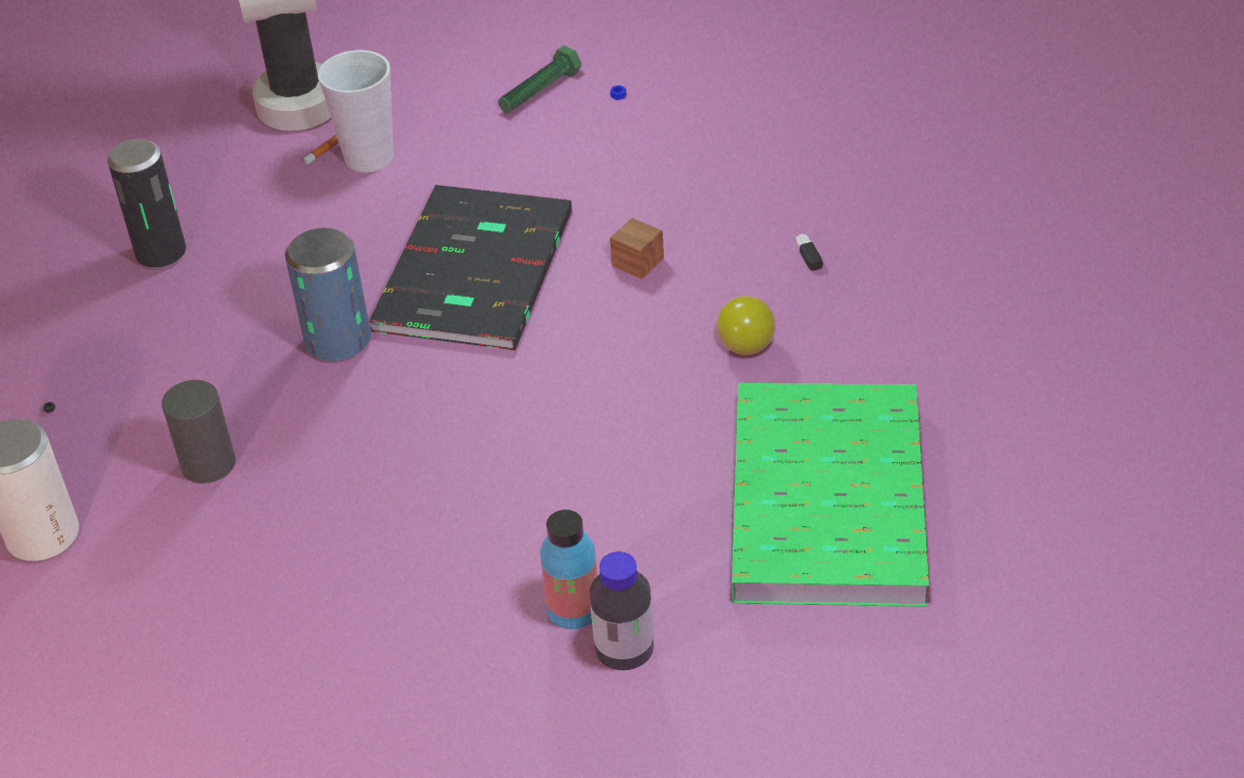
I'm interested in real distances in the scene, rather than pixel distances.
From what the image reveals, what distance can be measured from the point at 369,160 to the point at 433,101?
0.461ft

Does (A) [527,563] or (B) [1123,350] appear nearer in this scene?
(A) [527,563]

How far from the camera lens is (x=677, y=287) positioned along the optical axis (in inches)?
77.60

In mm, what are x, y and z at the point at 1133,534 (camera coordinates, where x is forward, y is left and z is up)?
(1708, -447, -127)

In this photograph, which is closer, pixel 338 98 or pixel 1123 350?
pixel 1123 350

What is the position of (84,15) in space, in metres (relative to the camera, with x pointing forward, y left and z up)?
(2.384, 0.656, 0.455)

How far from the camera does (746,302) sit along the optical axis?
186.4cm

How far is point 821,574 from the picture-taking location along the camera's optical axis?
1.658 metres

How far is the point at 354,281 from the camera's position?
1866 mm

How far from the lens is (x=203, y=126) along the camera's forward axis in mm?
2207

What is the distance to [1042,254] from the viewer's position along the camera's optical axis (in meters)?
1.979

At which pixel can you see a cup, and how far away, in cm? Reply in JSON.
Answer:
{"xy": [360, 107], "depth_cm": 206.1}

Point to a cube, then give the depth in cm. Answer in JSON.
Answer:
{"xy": [637, 248], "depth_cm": 195.8}

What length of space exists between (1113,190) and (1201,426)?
34.8 cm

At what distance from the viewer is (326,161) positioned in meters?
2.149

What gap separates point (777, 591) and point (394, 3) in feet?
3.392

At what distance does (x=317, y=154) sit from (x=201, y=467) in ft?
1.600

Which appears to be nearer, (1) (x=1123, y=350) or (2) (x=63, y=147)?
(1) (x=1123, y=350)

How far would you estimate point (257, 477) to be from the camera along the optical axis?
1811 millimetres
